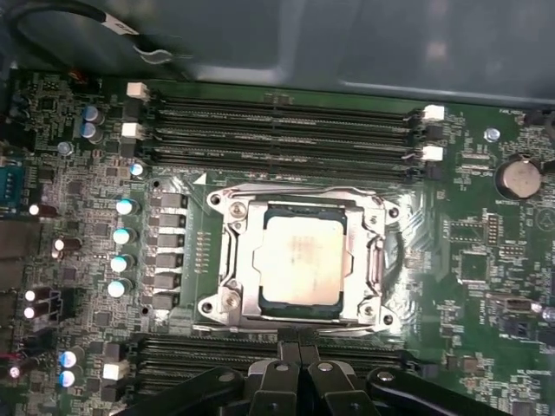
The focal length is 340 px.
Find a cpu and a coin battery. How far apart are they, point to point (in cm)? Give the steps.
Cpu: at (299, 260), depth ≈ 17.5 cm
Coin battery: at (518, 176), depth ≈ 18.2 cm
Difference in the image plane ≈ 12.6 cm
Depth difference = 18.2 - 17.5 = 0.7 cm
Distance = sqrt(difference in the image plane^2 + depth difference^2) = sqrt(12.6^2 + 0.7^2) = 12.6 cm
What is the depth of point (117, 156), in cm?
18.4
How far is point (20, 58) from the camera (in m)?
0.173
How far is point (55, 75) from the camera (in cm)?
18.7
